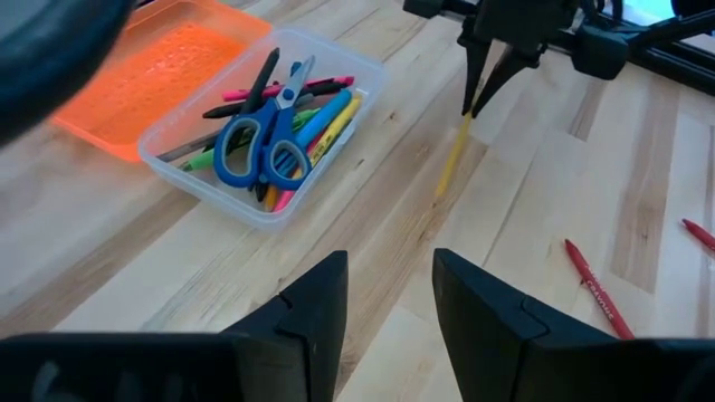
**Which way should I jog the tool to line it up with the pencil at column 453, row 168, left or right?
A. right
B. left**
A

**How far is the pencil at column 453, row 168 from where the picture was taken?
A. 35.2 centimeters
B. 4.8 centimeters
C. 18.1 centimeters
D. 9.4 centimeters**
A

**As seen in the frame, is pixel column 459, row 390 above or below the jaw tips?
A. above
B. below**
B

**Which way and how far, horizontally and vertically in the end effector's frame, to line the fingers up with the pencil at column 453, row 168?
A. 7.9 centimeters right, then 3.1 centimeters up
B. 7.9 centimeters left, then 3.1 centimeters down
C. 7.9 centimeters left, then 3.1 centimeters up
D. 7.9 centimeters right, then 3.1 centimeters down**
D

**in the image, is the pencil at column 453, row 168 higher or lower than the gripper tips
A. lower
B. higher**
B

